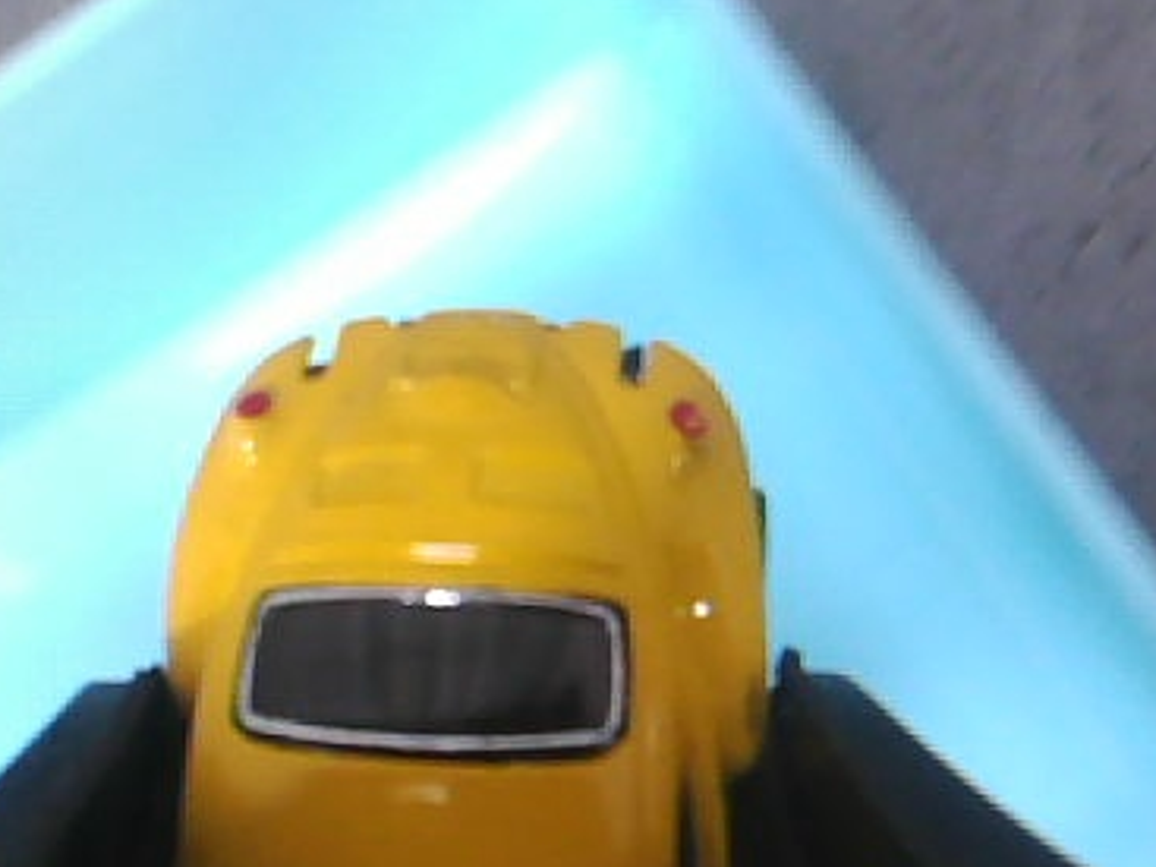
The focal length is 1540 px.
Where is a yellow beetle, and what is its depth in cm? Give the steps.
Pixel: (470, 641)
Edge pixels: (190, 780), (726, 780)
Apparent size = 726 - 190 = 536 px
Actual size ≈ 3.8 cm
Depth = focal length * actual size / apparent size = 1540 * 3.8 / 536 = 10.9 cm
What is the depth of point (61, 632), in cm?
33.2
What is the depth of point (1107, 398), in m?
0.282
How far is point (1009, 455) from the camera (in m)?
0.202
